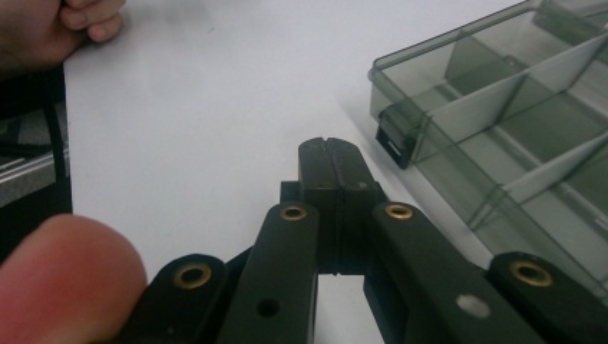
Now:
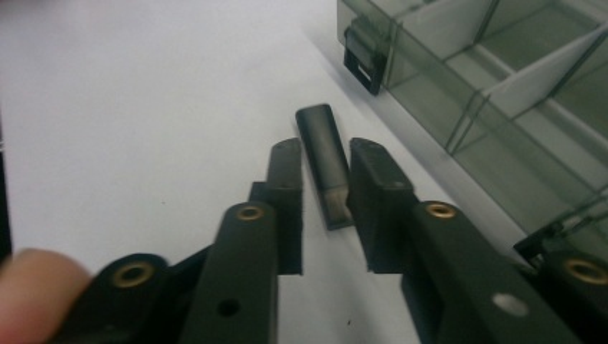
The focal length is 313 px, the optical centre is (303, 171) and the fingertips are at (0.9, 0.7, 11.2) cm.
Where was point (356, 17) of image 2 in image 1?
[390, 104]
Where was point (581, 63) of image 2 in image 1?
[593, 156]
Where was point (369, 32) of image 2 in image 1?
[401, 118]
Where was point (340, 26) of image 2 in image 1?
[374, 106]
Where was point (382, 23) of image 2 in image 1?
[413, 114]
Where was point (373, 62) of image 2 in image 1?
[404, 144]
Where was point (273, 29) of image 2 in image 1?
[311, 99]
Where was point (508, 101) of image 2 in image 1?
[526, 189]
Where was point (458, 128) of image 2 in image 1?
[480, 210]
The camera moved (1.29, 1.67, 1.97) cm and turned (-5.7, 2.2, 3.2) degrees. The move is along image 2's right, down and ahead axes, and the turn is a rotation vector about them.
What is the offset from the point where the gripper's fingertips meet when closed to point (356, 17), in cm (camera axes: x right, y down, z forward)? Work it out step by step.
Match in image 1: (390, 104)
Lens distortion: small
Without the rotation = (390, 104) rotated by (5.7, -2.2, -3.2) degrees = (375, 67)
Shift in y = 67 − 17 = 50 px
Pixels from centre = 67 − 171 = -104 px
Depth = (focal length × move down − pixels from centre × move ahead) / shift = (313 × 1.67 − (-104) × 1.97) / 50 = (522.71 − (-204.88)) / 50 = 727.59 / 50 = 14.6 cm
Right of the camera = (x − centre x) × depth / focal length = (356 − 303) × 14.6 / 313 = 2.5 cm
Down from the camera = (y − centre y) × depth / focal length = (17 − 171) × 14.6 / 313 = -7.2 cm
Offset = (right, down, depth) − fingertips = (2.5, -7.2, 14.6) − (0.9, 0.7, 11.2) = (1.6, -7.9, 3.4) cm
Between the fingers? no
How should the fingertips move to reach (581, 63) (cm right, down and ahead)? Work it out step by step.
Match in image 1: (593, 156)
Lens distortion: small
Without the rotation = (593, 156) rotated by (5.7, -2.2, -3.2) degrees = (573, 110)
Shift in y = 110 − 63 = 47 px
Pixels from centre = 110 − 171 = -61 px
Depth = (focal length × move down − pixels from centre × move ahead) / shift = (313 × 1.67 − (-61) × 1.97) / 47 = (522.71 − (-120.17)) / 47 = 642.88 / 47 = 13.7 cm
Right of the camera ≈ 12.3 cm
Down from the camera ≈ -4.8 cm
Offset = (right, down, depth) − fingertips = (12.3, -4.8, 13.7) − (0.9, 0.7, 11.2) = (11.4, -5.5, 2.5) cm
Between the fingers? no
